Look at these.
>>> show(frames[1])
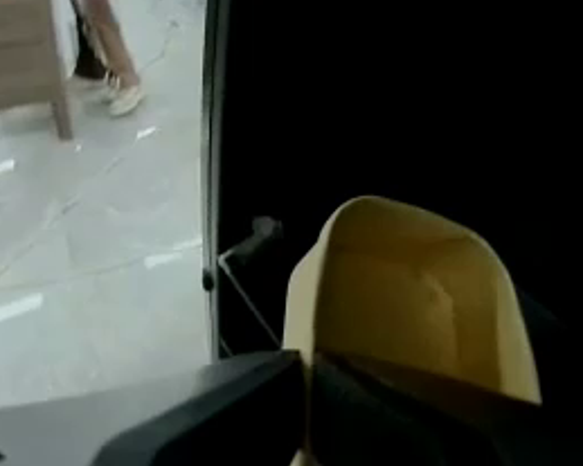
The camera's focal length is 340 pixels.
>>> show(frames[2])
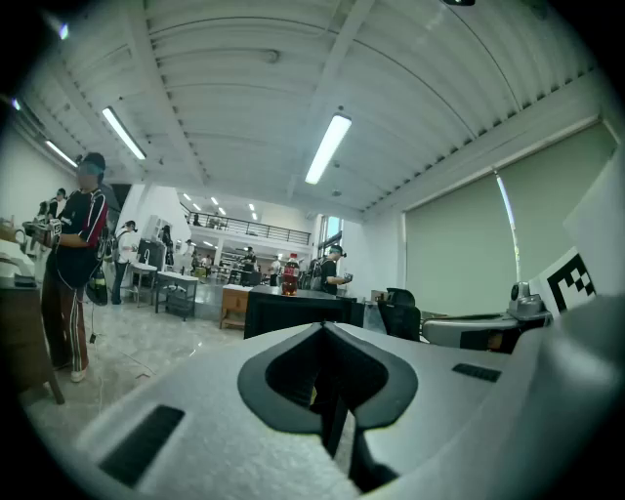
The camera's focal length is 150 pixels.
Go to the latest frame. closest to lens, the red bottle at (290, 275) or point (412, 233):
The red bottle at (290, 275).
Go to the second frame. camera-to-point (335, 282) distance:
76.6 in.
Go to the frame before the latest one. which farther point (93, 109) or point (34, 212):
Point (93, 109).
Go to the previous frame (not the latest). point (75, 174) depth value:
46.1 in.
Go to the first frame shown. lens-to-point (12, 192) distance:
42.0 in.
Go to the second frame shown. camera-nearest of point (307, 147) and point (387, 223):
Point (307, 147).
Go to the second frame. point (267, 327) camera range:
18.2 in.
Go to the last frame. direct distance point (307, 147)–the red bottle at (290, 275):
77.9 in.
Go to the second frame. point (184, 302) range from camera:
82.3 in.
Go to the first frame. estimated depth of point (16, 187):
42.5 in.
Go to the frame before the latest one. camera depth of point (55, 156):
47.8 in.
